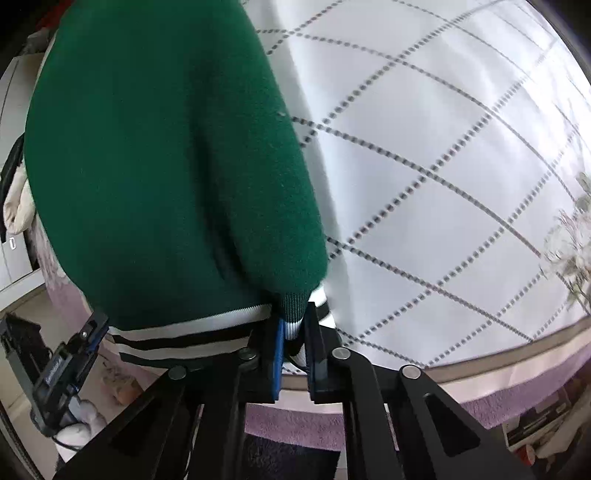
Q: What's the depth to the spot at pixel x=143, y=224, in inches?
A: Approx. 4.8 inches.
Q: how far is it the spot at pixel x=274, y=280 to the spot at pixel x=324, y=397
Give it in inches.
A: Approx. 2.4 inches.
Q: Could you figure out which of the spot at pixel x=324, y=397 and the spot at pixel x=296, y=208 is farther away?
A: The spot at pixel x=296, y=208.
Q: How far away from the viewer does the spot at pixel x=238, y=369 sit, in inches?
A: Approx. 2.7 inches.
